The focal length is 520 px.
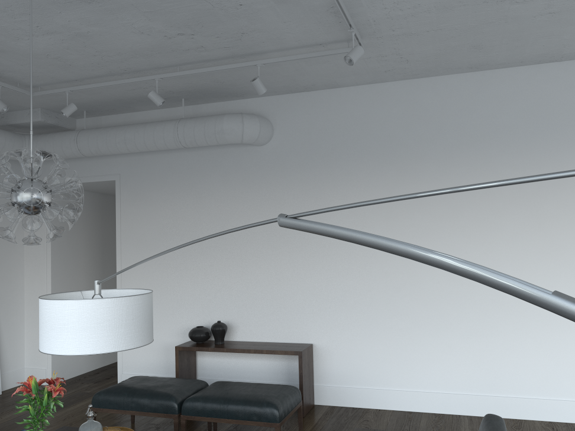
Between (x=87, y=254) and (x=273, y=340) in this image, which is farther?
(x=87, y=254)

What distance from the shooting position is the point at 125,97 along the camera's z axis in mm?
5548

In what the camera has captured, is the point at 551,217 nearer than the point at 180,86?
Yes

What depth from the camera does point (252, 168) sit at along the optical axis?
5653 mm

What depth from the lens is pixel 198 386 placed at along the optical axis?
4532 millimetres

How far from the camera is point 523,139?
482 centimetres

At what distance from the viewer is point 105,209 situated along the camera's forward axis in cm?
747

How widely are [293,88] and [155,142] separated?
1574 mm

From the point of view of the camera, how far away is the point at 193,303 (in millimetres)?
5812

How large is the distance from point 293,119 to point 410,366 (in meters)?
2.77

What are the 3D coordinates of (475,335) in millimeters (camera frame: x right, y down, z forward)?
(1751, 1120, 4881)

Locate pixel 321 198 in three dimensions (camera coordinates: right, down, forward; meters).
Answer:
(0.35, -0.17, 5.40)

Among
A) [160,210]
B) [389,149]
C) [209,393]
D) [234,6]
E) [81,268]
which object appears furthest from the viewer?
[81,268]

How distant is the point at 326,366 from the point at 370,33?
321cm

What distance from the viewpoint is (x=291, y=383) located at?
541cm

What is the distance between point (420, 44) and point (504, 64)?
1061 mm

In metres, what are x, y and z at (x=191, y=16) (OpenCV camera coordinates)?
(-0.66, -1.37, 3.62)

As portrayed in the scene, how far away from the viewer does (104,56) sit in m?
4.33

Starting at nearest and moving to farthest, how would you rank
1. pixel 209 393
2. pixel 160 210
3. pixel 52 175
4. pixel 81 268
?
pixel 52 175 → pixel 209 393 → pixel 160 210 → pixel 81 268

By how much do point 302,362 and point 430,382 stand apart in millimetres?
1235

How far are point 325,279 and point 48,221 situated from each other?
303 cm

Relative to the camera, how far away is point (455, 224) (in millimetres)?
4977

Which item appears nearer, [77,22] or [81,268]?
[77,22]
